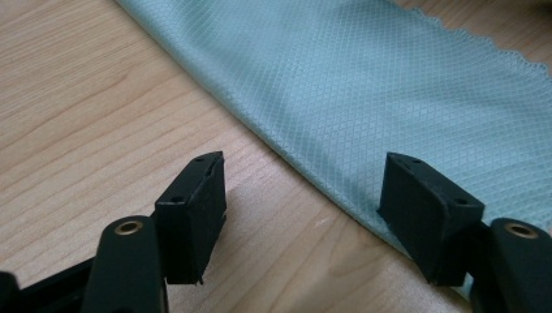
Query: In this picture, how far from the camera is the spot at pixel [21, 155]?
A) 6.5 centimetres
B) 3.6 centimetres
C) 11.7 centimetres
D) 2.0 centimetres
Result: C
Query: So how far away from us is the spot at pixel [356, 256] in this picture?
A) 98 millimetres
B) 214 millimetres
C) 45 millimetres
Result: A
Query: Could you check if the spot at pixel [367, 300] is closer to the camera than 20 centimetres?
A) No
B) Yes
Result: B
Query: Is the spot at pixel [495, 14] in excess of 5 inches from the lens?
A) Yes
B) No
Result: A
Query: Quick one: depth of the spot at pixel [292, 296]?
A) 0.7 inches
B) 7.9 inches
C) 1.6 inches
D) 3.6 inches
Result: D
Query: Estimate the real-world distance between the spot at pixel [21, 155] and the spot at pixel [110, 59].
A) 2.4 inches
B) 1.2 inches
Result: A
